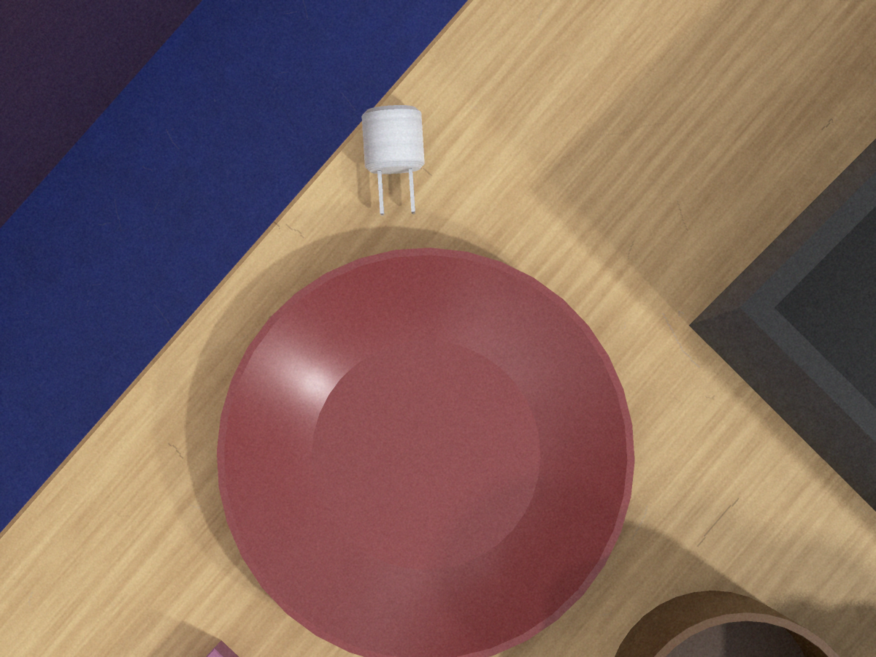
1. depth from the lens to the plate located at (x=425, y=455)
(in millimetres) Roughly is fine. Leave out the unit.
699
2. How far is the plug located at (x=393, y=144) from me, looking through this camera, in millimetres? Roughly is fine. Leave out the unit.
685
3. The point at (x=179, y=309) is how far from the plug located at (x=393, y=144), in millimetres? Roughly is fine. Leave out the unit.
910
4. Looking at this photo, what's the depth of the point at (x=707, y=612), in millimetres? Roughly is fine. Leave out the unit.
639
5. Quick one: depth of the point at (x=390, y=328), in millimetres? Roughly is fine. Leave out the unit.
699
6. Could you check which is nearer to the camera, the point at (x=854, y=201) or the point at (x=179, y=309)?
point at (x=854, y=201)
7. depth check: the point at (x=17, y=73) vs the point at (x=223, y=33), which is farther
point at (x=223, y=33)
